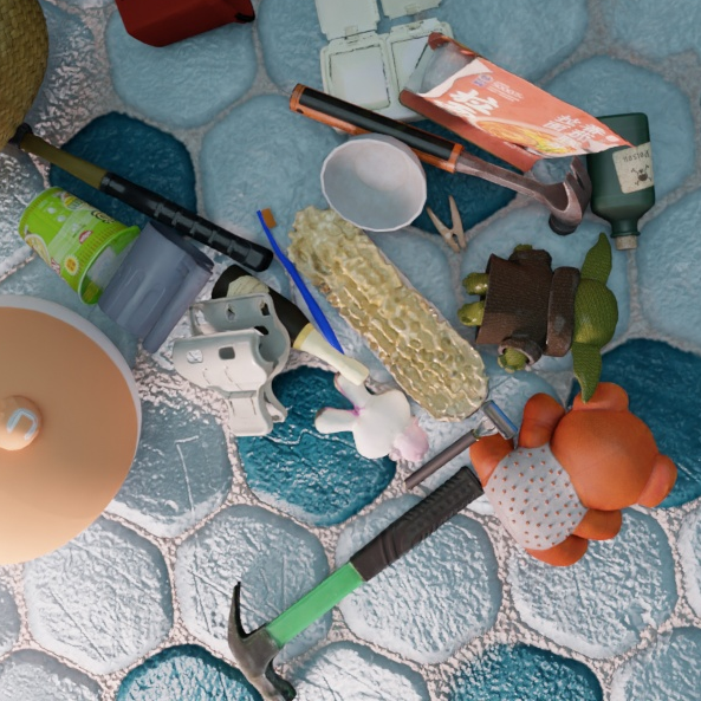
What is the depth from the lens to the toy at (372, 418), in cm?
112.4
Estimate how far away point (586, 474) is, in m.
1.023
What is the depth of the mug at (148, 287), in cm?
112.9
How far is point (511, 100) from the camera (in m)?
0.958
